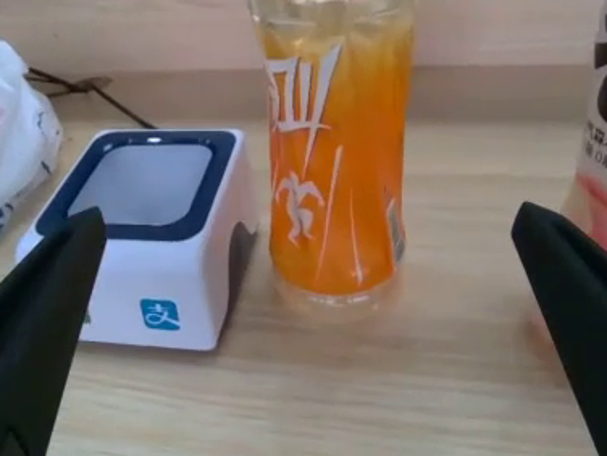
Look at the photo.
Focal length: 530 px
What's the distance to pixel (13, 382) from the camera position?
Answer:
74 mm.
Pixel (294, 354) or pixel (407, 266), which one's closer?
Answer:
Pixel (294, 354).
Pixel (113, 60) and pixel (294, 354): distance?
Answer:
495 mm.
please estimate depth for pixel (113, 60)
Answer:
616 mm.
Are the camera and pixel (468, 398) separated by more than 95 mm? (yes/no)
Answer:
Yes.
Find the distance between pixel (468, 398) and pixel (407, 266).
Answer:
90 mm.
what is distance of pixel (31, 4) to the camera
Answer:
590 mm.
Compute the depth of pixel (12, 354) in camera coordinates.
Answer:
76 mm.
